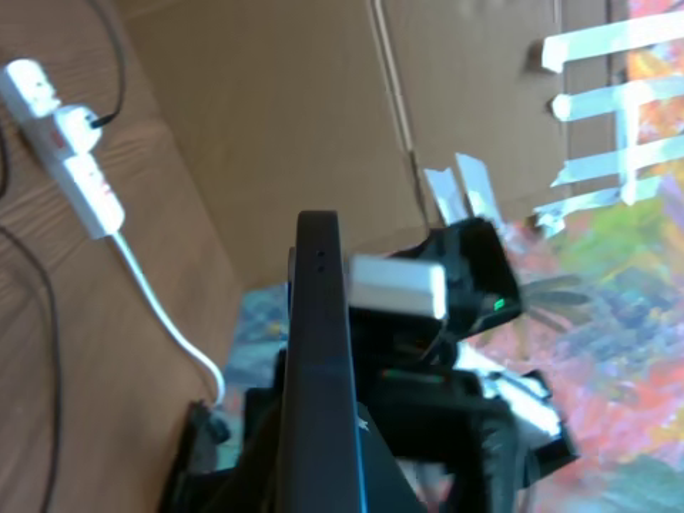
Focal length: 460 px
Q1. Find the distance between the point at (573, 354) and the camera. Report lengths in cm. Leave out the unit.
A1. 121.7

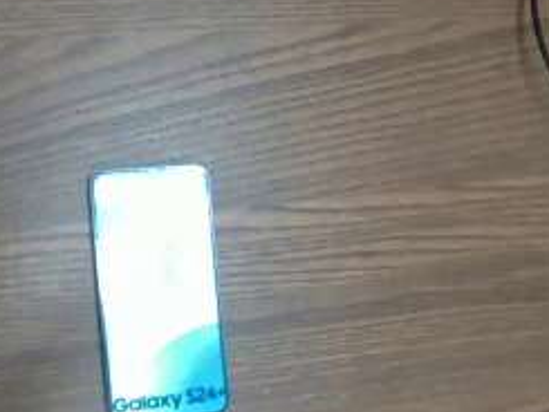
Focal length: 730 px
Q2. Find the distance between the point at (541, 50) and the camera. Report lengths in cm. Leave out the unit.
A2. 56.9

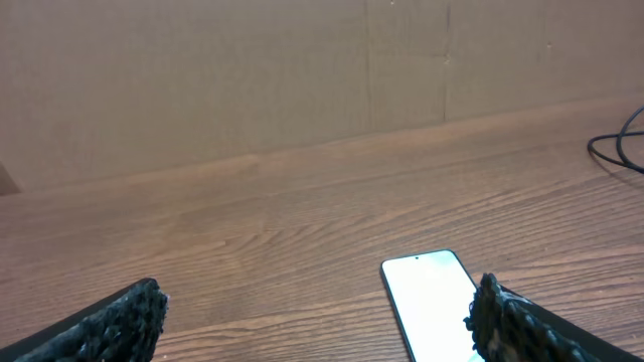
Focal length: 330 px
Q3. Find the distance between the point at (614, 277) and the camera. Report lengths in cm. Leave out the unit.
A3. 28.4

